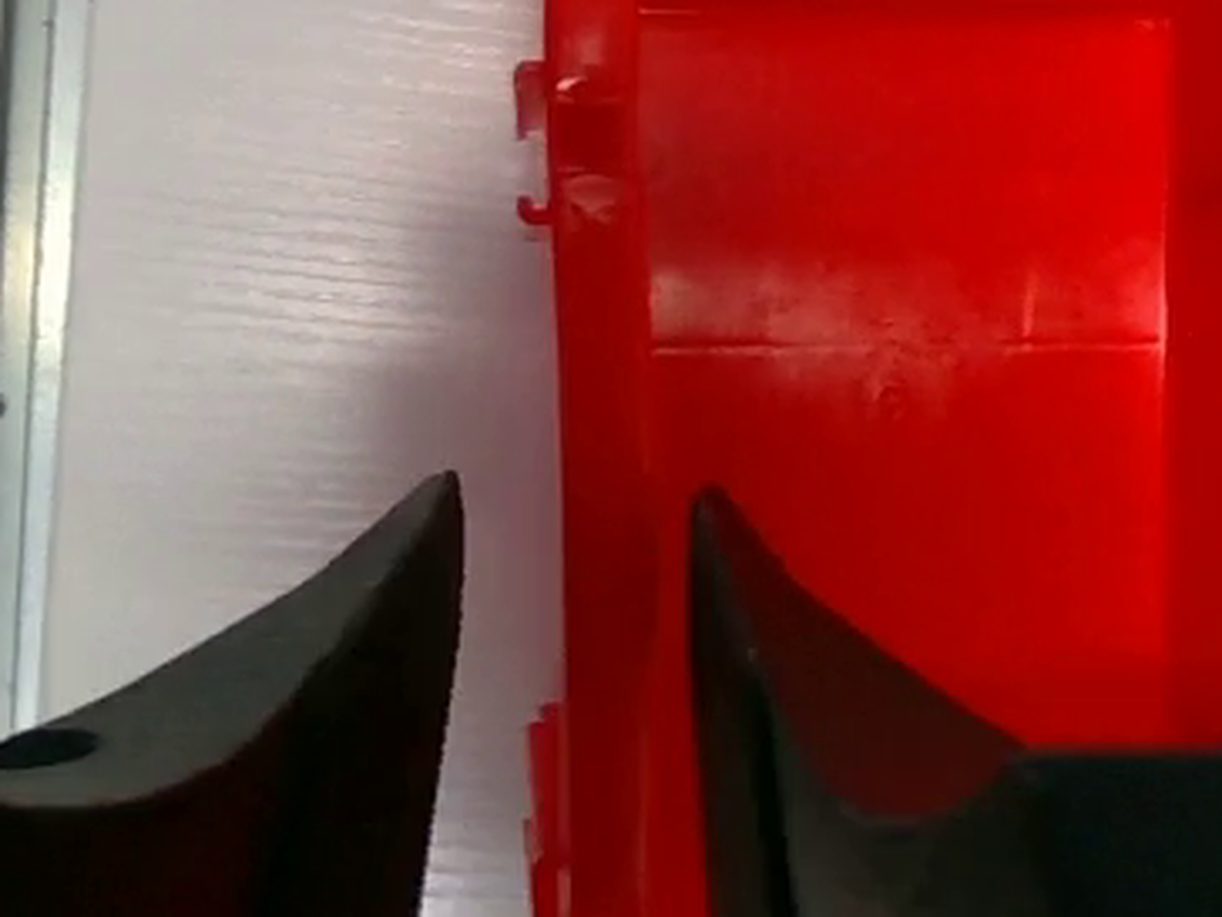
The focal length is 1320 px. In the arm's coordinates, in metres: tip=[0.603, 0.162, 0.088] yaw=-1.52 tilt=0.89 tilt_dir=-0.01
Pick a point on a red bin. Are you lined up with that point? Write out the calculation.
Red bin: pixel (602, 206)
Where the gripper would land if lowered straight down: (567, 503)
Offset right in the image: about 0.003 m
Offset up in the image: about 0.032 m
Image right, in the arm's axes = (cos(yaw), sin(yaw)) = (cos(-1.52), sin(-1.52)) = (0.051, -0.999)
Image up, in the arm's axes = (-sin(yaw), cos(yaw)) = (0.999, 0.051)
Move = offset right * image right + offset up * image up = 0.003 * (0.051, -0.999) + 0.032 * (0.999, 0.051) = (0.032, -0.001) m
Target = tip + move = (0.603, 0.162) + (0.032, -0.001) = (0.635, 0.161) m
Length of the move = sqrt(0.032^2 + (-0.001)^2) = 0.032 m
Lined up (within 0.02 m)? 0.032 >= 0.02, so no
